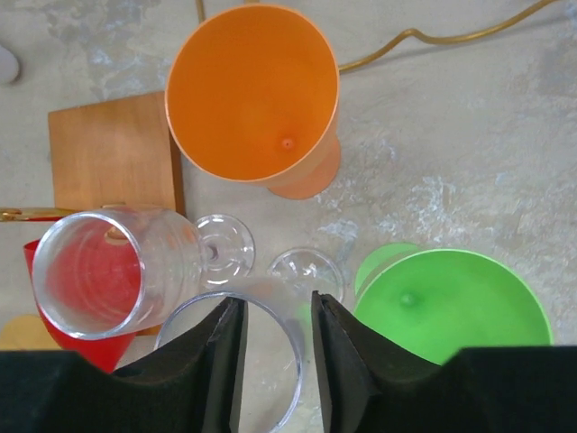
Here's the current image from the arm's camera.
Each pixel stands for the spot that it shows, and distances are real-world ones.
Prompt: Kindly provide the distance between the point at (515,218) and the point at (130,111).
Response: Around 33.8 centimetres.

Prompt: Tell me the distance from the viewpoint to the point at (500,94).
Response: Around 31.8 centimetres.

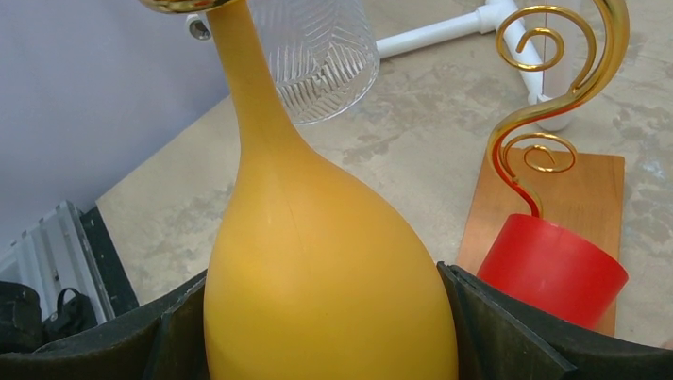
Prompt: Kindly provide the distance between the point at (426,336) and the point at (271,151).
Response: Around 5.5 centimetres.

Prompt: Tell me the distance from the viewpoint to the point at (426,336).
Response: Around 9.4 centimetres.

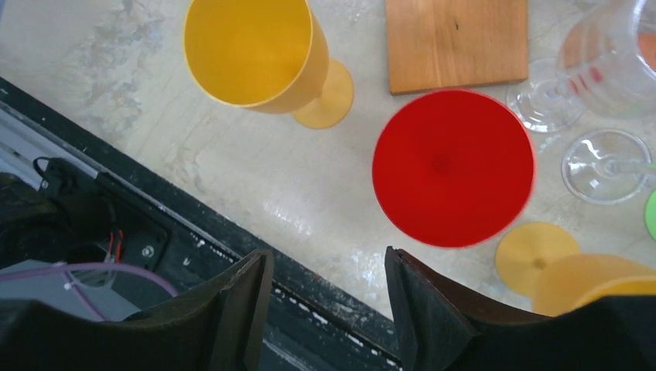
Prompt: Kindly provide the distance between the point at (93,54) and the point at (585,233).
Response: Around 58.6 centimetres.

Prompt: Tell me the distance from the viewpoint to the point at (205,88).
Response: Around 20.7 centimetres.

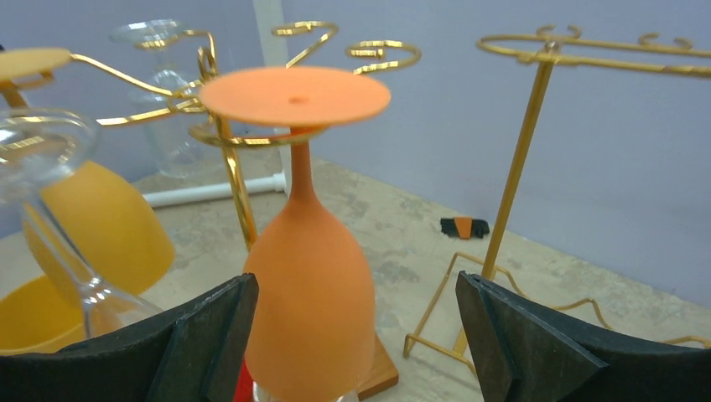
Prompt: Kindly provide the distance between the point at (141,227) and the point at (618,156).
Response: Around 53.4 centimetres.

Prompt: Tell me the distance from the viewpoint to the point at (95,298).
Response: Around 18.9 centimetres.

